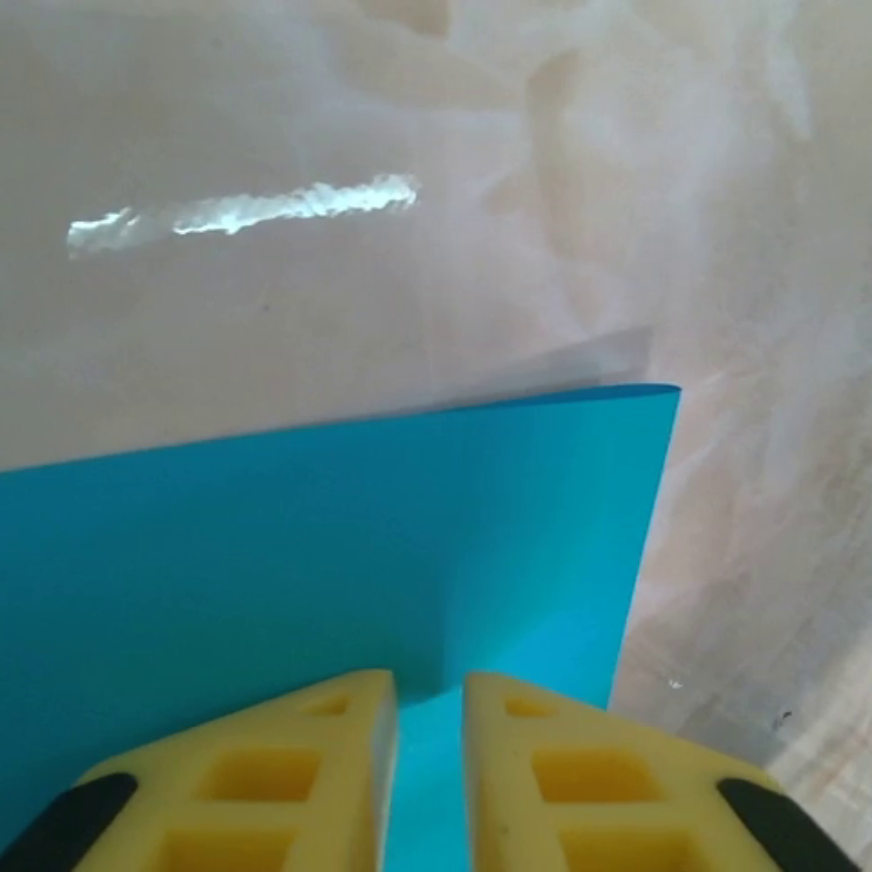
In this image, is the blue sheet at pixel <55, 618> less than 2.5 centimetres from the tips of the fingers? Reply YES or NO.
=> NO.
